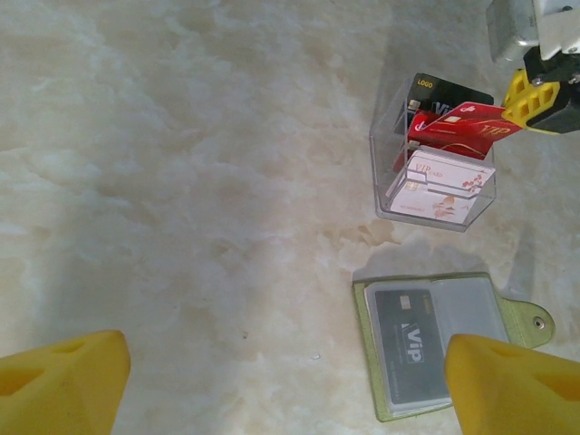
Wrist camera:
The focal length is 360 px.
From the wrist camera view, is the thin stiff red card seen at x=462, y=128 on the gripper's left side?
No
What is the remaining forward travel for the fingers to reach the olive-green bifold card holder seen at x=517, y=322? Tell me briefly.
Around 18.8 cm forward.
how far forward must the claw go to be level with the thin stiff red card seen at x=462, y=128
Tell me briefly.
24.7 cm.
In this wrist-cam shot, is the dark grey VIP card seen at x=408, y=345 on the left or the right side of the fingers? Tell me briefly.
Right for the dark grey VIP card seen at x=408, y=345.
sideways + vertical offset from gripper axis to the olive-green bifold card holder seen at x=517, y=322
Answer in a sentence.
To line the gripper up with the olive-green bifold card holder seen at x=517, y=322 in its own frame, it should move 21.6 cm to the right and 15.9 cm down.
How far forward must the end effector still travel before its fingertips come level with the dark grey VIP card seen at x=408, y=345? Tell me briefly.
14.4 cm along the approach axis.
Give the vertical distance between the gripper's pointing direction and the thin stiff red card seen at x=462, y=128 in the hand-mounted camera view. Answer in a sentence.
Nudge it 0.8 cm up.
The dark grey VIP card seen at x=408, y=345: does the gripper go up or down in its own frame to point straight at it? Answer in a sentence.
To aim directly at the dark grey VIP card seen at x=408, y=345, the end effector must shift, in its own frame, down.
